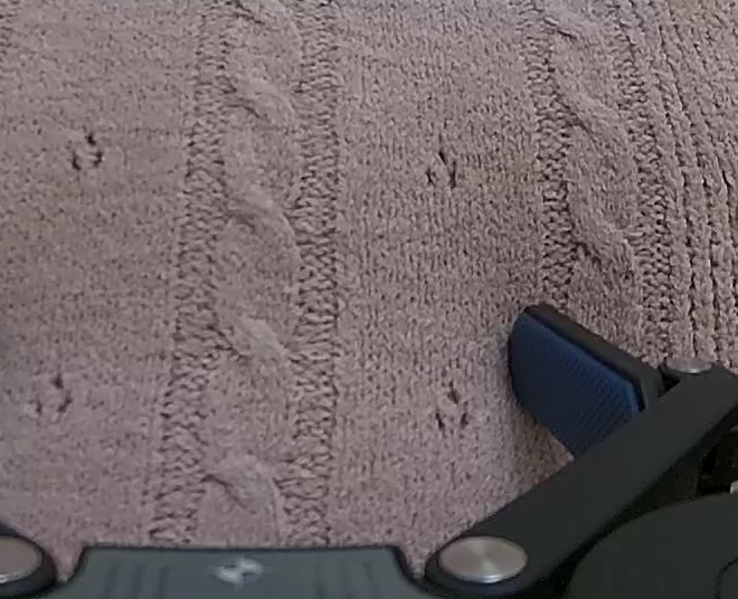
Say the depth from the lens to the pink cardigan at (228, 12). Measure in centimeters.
17.1

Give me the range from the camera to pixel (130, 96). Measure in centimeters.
16.0

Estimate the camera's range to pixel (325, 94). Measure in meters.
0.164

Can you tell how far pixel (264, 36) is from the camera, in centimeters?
16.8

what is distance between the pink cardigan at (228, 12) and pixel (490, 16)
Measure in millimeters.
58

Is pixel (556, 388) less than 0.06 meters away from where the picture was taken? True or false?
false

